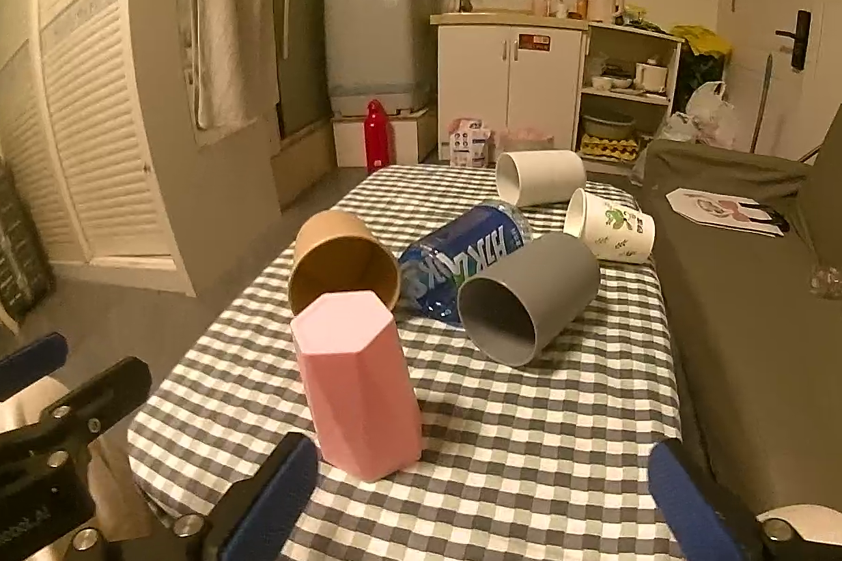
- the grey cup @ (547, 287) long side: 115mm.
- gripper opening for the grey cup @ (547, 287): 65mm.
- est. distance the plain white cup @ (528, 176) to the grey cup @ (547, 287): 247mm.
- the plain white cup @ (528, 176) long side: 118mm.
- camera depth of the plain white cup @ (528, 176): 480mm.
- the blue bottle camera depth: 337mm.
